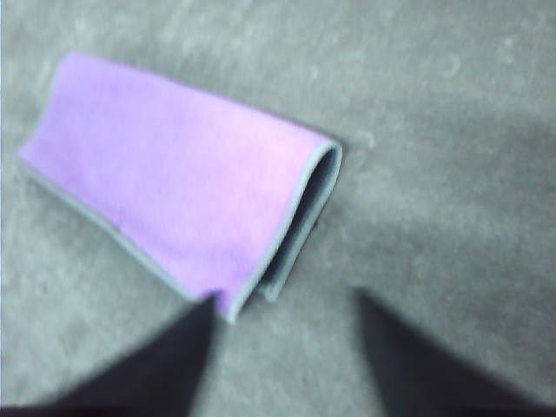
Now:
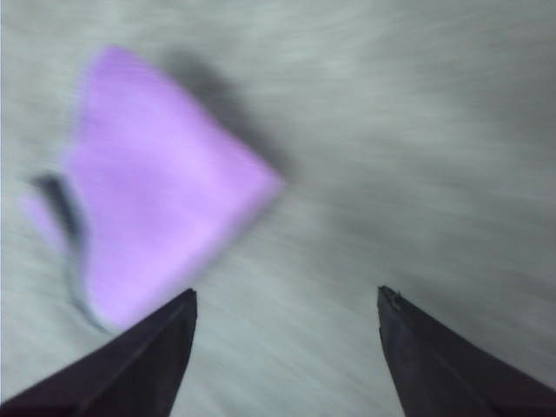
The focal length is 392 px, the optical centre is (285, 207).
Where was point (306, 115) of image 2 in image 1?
[217, 51]
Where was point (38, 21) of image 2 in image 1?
[29, 47]
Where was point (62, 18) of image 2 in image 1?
[47, 41]
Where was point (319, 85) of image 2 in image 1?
[224, 32]
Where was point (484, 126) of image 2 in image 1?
[325, 27]
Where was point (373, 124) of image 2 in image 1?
[260, 44]
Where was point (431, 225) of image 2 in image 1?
[301, 91]
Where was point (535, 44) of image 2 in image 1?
out of view
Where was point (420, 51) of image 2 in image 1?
out of view
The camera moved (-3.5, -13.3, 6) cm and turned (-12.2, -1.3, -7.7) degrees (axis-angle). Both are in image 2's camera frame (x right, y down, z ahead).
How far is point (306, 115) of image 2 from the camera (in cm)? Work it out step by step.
Same point in image 1: (217, 51)
Lens distortion: small
Without the rotation = (217, 51) rotated by (12.2, 1.3, 7.7) degrees = (249, -64)
Disparity in y = -64 - 115 = -179 px
Pixels from centre = -64 - 207 = -271 px
Depth = (focal length * move down - pixels from centre * move ahead) / disparity = (392 * (-13.3) - (-271) * 6) / (-179) = (-5213.6 - (-1626)) / (-179) = -3587.6 / (-179) = 20.0 cm
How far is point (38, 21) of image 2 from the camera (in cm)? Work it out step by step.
Same point in image 1: (29, 47)
Lens distortion: small
Without the rotation = (29, 47) rotated by (12.2, 1.3, 7.7) degrees = (41, -96)
Disparity in y = -96 - 21 = -117 px
Pixels from centre = -96 - 207 = -303 px
Depth = (focal length * move down - pixels from centre * move ahead) / disparity = (392 * (-13.3) - (-303) * 6) / (-117) = (-5213.6 - (-1818)) / (-117) = -3395.6 / (-117) = 29.0 cm
